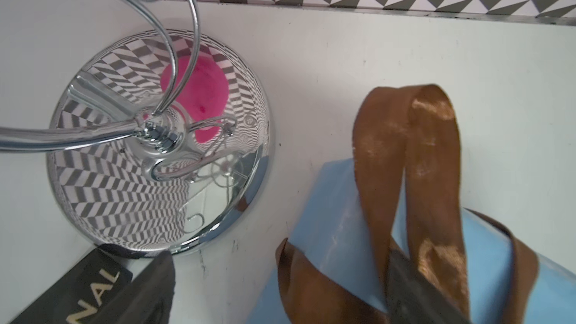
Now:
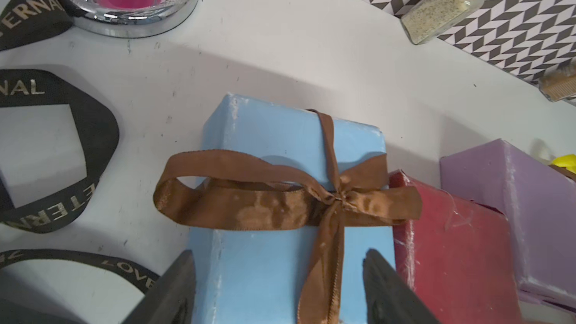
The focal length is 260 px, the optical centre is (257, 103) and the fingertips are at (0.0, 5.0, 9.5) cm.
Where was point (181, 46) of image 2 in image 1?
[265, 234]
